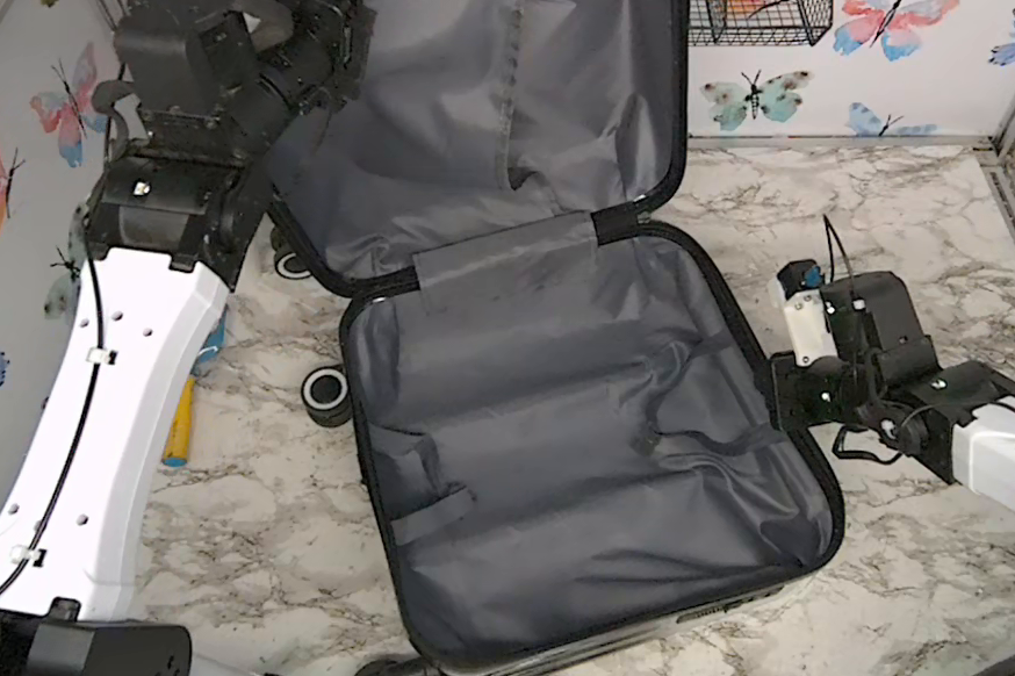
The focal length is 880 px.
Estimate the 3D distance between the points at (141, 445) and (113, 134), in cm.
18.5
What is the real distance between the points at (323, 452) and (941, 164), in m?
0.895
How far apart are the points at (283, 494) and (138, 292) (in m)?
0.522
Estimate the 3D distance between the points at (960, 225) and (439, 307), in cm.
69.0
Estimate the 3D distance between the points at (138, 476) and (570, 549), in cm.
49.9
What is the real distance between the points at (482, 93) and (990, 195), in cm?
76.8
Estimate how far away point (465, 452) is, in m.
0.927
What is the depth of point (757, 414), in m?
0.872
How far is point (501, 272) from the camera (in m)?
0.965
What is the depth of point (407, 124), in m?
0.808
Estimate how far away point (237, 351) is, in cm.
102.2
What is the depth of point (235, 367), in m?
1.011
